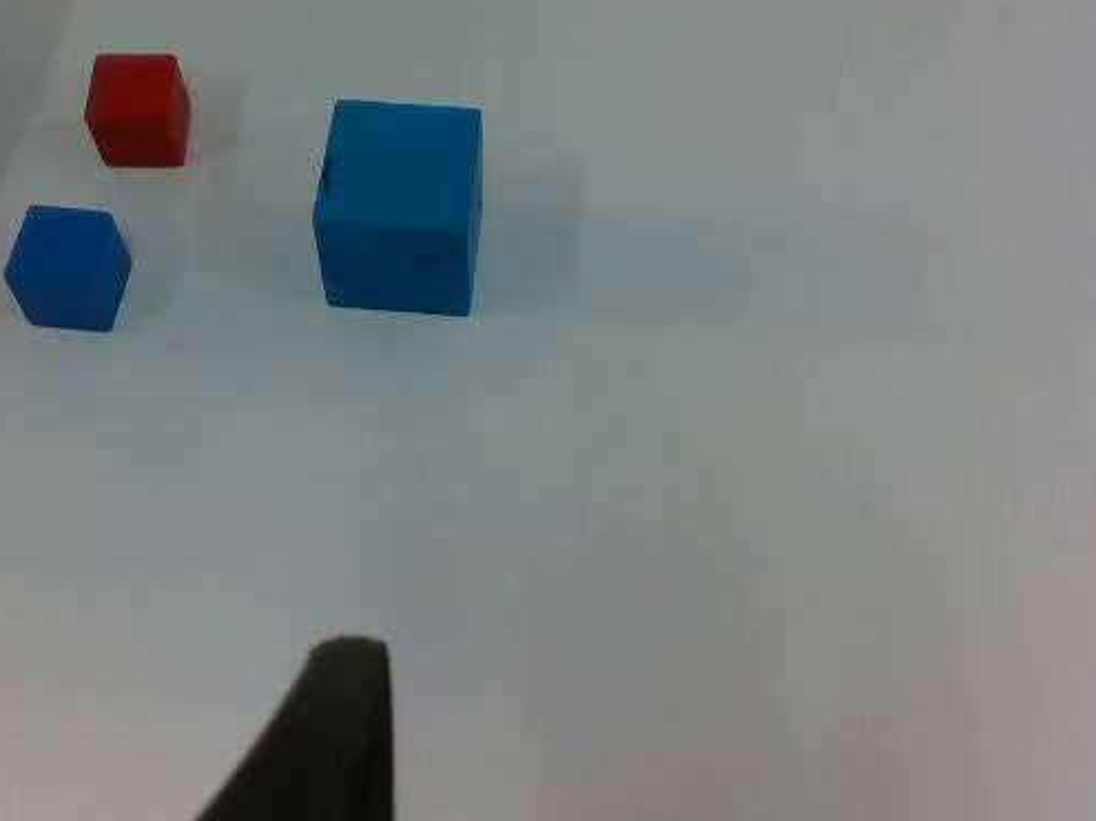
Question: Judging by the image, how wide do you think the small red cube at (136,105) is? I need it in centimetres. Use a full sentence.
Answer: The real-world width of the small red cube at (136,105) is close to 3.7 centimetres.

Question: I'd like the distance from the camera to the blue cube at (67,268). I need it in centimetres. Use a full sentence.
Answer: From where the picture was taken, the blue cube at (67,268) is about 43.4 centimetres away.

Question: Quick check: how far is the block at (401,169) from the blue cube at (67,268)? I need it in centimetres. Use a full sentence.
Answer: Measured in 3D, the distance from the block at (401,169) to the blue cube at (67,268) is 11.2 centimetres.

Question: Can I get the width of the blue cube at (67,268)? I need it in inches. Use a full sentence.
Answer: A gripper closing on the blue cube at (67,268) needs an opening of about 1.5 inches.

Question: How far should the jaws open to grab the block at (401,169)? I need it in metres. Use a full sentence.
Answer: To fit around the block at (401,169), the fingers should spread 0.052 metres.

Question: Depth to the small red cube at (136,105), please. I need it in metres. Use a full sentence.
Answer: From the lens, the small red cube at (136,105) is about 0.477 metres away.

